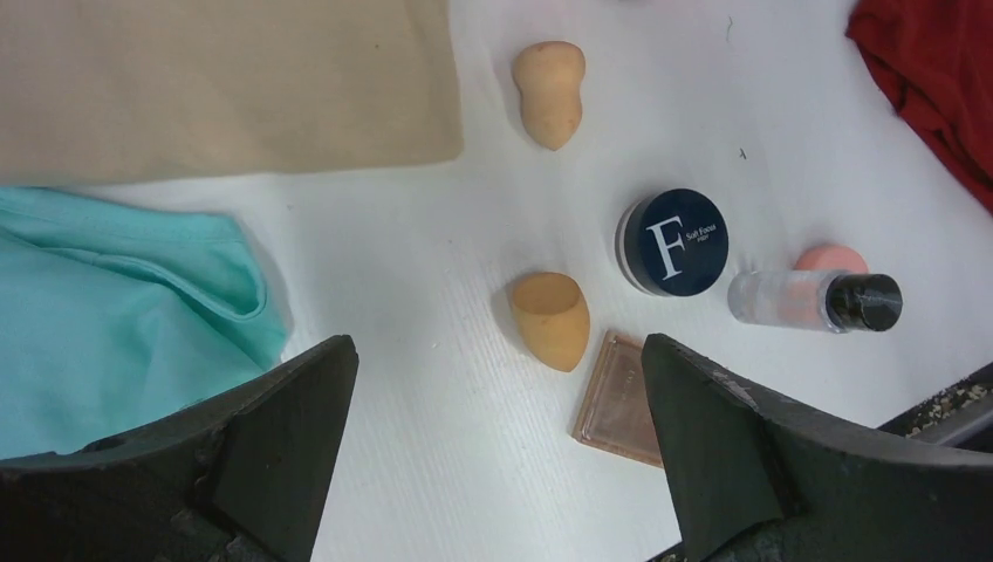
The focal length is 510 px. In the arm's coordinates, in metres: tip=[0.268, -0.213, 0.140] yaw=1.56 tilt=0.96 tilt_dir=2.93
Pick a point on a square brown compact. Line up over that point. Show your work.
Square brown compact: pixel (621, 404)
Where the gripper would land: (431, 328)
Offset right in the image ≈ 0.112 m
Offset up in the image ≈ -0.048 m
Image right, in the arm's axes = (cos(yaw), sin(yaw)) = (cos(1.56), sin(1.56)) = (0.011, 1.000)
Image up, in the arm's axes = (-sin(yaw), cos(yaw)) = (-1.000, 0.011)
Move = offset right × image right + offset up × image up = 0.112 × (0.011, 1.000) + (-0.048) × (-1.000, 0.011) = (0.049, 0.111) m
Goal = tip + move = (0.268, -0.213) + (0.049, 0.111) = (0.317, -0.102) m
Length of the move = √(0.049² + 0.111²) = 0.121 m
Already lined up (within 0.02 m)? 0.121 ≥ 0.02, so no
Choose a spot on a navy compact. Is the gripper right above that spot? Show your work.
Navy compact: pixel (673, 240)
Where the gripper would land: (431, 328)
Offset right in the image ≈ 0.135 m
Offset up in the image ≈ 0.048 m
Image right, in the arm's axes = (cos(yaw), sin(yaw)) = (cos(1.56), sin(1.56)) = (0.011, 1.000)
Image up, in the arm's axes = (-sin(yaw), cos(yaw)) = (-1.000, 0.011)
Move = offset right × image right + offset up × image up = 0.135 × (0.011, 1.000) + 0.048 × (-1.000, 0.011) = (-0.047, 0.136) m
Goal = tip + move = (0.268, -0.213) + (-0.047, 0.136) = (0.221, -0.077) m
Length of the move = √((-0.047)² + 0.136²) = 0.144 m
Lined up (within 0.02 m)? 0.144 ≥ 0.02, so no
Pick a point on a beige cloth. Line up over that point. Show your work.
Beige cloth: pixel (223, 82)
Where the gripper would land: (431, 328)
Offset right in the image ≈ -0.100 m
Offset up in the image ≈ 0.114 m
Image right, in the arm's axes = (cos(yaw), sin(yaw)) = (cos(1.56), sin(1.56)) = (0.011, 1.000)
Image up, in the arm's axes = (-sin(yaw), cos(yaw)) = (-1.000, 0.011)
Move = offset right × image right + offset up × image up = -0.100 × (0.011, 1.000) + 0.114 × (-1.000, 0.011) = (-0.115, -0.099) m
Goal = tip + move = (0.268, -0.213) + (-0.115, -0.099) = (0.153, -0.312) m
Length of the move = √((-0.115)² + (-0.099)²) = 0.152 m
Already lined up (within 0.02 m)? 0.152 ≥ 0.02, so no
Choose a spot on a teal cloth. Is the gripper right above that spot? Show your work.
Teal cloth: pixel (117, 328)
Where the gripper would land: (431, 328)
Offset right in the image ≈ -0.139 m
Offset up in the image ≈ 0.002 m
Image right, in the arm's axes = (cos(yaw), sin(yaw)) = (cos(1.56), sin(1.56)) = (0.011, 1.000)
Image up, in the arm's axes = (-sin(yaw), cos(yaw)) = (-1.000, 0.011)
Move = offset right × image right + offset up × image up = -0.139 × (0.011, 1.000) + 0.002 × (-1.000, 0.011) = (-0.004, -0.139) m
Goal = tip + move = (0.268, -0.213) + (-0.004, -0.139) = (0.264, -0.352) m
Length of the move = √((-0.004)² + (-0.139)²) = 0.139 m
Lined up (within 0.02 m)? 0.139 ≥ 0.02, so no
